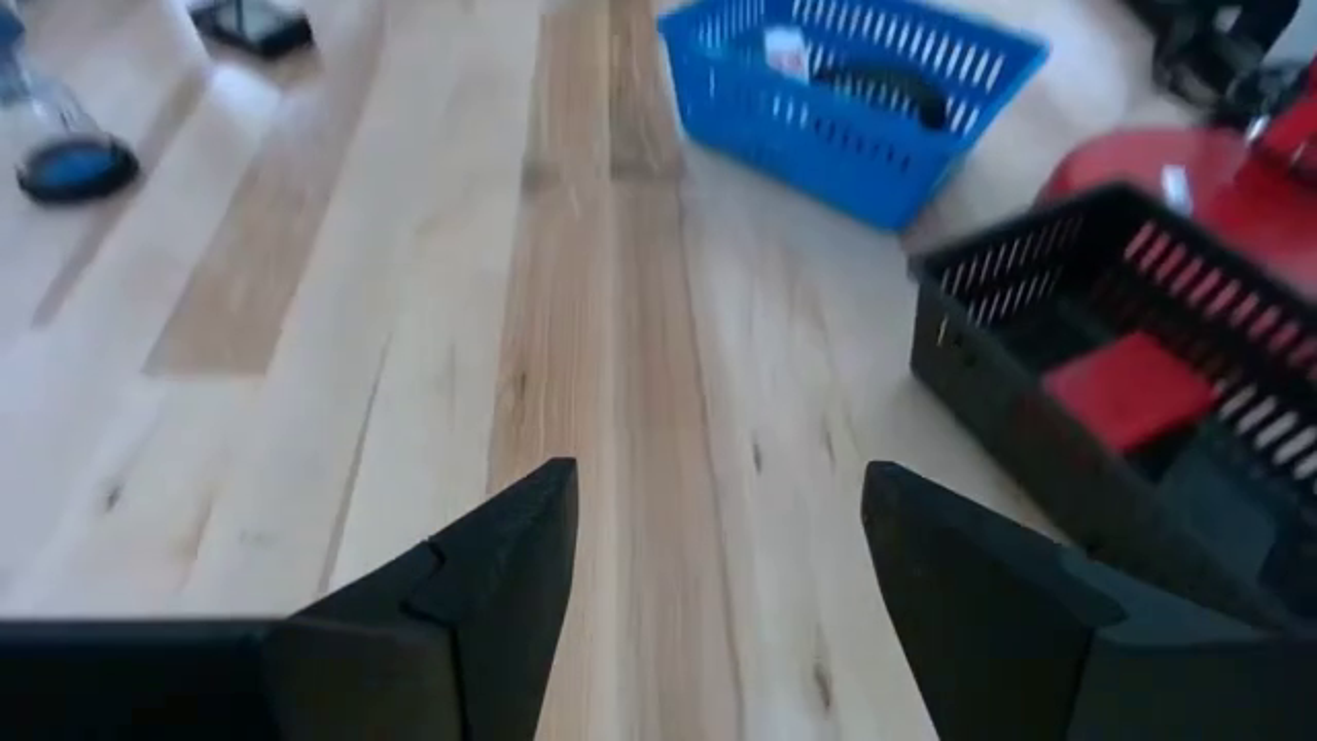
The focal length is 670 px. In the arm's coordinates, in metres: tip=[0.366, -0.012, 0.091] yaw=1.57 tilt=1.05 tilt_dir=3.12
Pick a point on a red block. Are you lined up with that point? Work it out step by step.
Red block: pixel (1132, 392)
Spot straight below the gripper: (684, 673)
Error right in the image ~ 0.159 m
Error up in the image ~ 0.089 m
Image right, in the arm's axes = (cos(yaw), sin(yaw)) = (cos(1.57), sin(1.57)) = (0.001, 1.000)
Image up, in the arm's axes = (-sin(yaw), cos(yaw)) = (-1.000, 0.001)
Move = error right * image right + error up * image up = 0.159 * (0.001, 1.000) + 0.089 * (-1.000, 0.001) = (-0.089, 0.159) m
Goal = tip + move = (0.366, -0.012) + (-0.089, 0.159) = (0.277, 0.147) m
Distance to move = sqrt((-0.089)**2 + 0.159**2) = 0.182 m
Lined up (within 0.02 m)? 0.182 >= 0.02, so no
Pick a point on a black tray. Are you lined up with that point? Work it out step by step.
Black tray: pixel (1219, 480)
Spot straight below the gripper: (684, 673)
Error right in the image ~ 0.177 m
Error up in the image ~ 0.057 m
Image right, in the arm's axes = (cos(yaw), sin(yaw)) = (cos(1.57), sin(1.57)) = (0.001, 1.000)
Image up, in the arm's axes = (-sin(yaw), cos(yaw)) = (-1.000, 0.001)
Move = error right * image right + error up * image up = 0.177 * (0.001, 1.000) + 0.057 * (-1.000, 0.001) = (-0.057, 0.177) m
Goal = tip + move = (0.366, -0.012) + (-0.057, 0.177) = (0.309, 0.165) m
Distance to move = sqrt((-0.057)**2 + 0.177**2) = 0.186 m
Lined up (within 0.02 m)? 0.186 >= 0.02, so no
